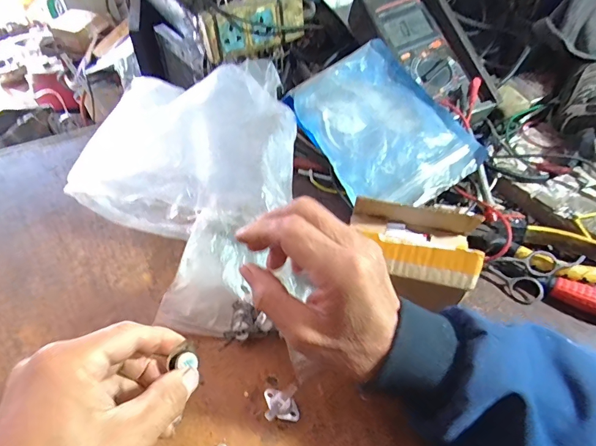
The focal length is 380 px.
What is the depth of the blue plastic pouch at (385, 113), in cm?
43.9
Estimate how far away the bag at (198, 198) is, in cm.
41.4
